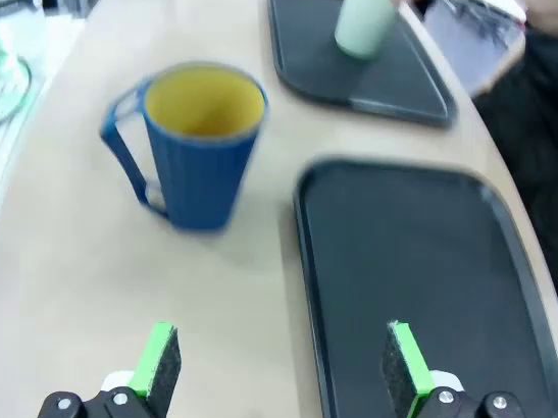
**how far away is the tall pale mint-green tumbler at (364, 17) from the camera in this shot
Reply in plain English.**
Somewhere near 449 millimetres.

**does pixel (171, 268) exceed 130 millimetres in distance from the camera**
Yes.

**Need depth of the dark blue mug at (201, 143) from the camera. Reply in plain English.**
Somewhere near 198 millimetres.

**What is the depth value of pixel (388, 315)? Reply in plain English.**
Its depth is about 290 millimetres.

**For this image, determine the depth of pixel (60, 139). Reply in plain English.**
I'd say 324 millimetres.

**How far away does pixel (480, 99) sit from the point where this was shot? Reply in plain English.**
It's 578 millimetres away.

